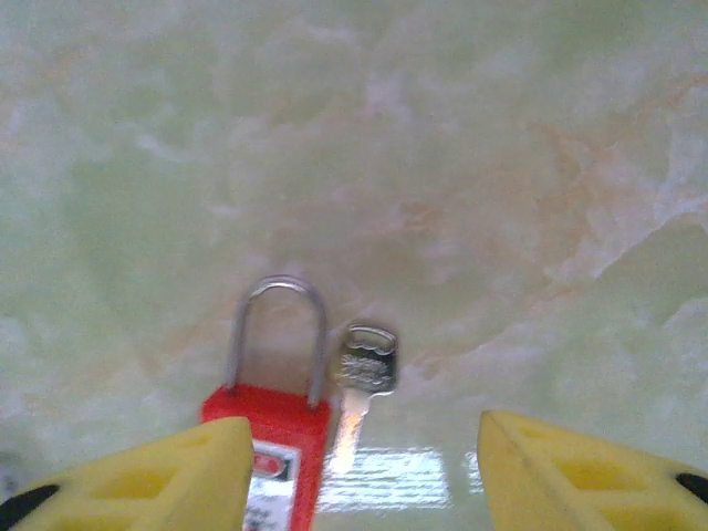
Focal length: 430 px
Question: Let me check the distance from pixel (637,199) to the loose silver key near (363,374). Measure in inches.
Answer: 4 in

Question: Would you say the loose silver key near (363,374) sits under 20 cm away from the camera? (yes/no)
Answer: Yes

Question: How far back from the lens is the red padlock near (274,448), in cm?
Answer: 13 cm

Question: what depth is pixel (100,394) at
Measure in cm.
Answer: 16 cm

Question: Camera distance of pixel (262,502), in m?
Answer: 0.13 m

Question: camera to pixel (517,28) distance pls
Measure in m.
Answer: 0.13 m

